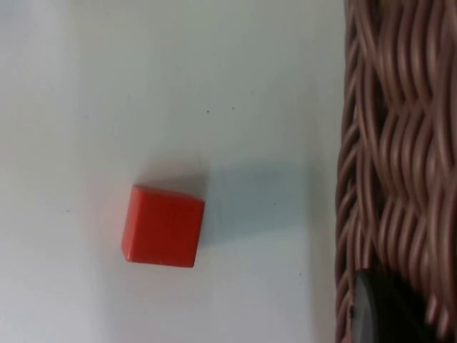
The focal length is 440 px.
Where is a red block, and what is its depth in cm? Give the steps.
Pixel: (164, 218)
Edges: (156, 264), (169, 191)
Apparent span = √((169 - 156)² + (264 - 191)²) = 74 px
True span ≈ 3.2 cm
Depth = focal length · true span / apparent span = 440 · 3.2 / 74 = 19.0 cm
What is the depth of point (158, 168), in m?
0.207
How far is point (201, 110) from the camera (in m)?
0.212
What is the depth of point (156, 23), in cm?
20.2
